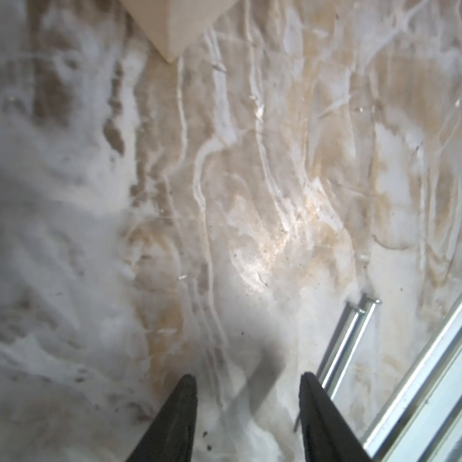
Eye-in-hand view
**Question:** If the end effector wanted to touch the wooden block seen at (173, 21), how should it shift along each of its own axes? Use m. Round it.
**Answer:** It's 0.02 m left, 0.11 m up and 0.02 m forward.

